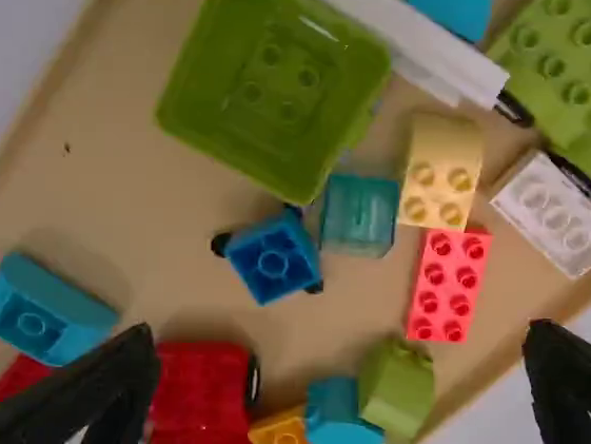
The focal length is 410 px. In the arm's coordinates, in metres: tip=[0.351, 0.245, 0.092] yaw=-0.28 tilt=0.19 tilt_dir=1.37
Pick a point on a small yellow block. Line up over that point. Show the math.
Small yellow block: at (442, 170)
Where the gripper would land: (345, 211)
Gap right in the image ≈ 0.043 m
Gap up in the image ≈ 0.021 m
Image right, in the arm's axes = (cos(yaw), sin(yaw)) = (cos(-0.28), sin(-0.28)) = (0.961, -0.276)
Image up, in the arm's axes = (-sin(yaw), cos(yaw)) = (0.276, 0.961)
Move = gap right × image right + gap up × image up = 0.043 × (0.961, -0.276) + 0.021 × (0.276, 0.961) = (0.047, 0.008) m
New position = tip + move = (0.351, 0.245) + (0.047, 0.008) = (0.398, 0.253) m
Distance to move = √(0.047² + 0.008²) = 0.048 m
Lined up already (within 0.02 m)? 0.048 ≥ 0.02, so no
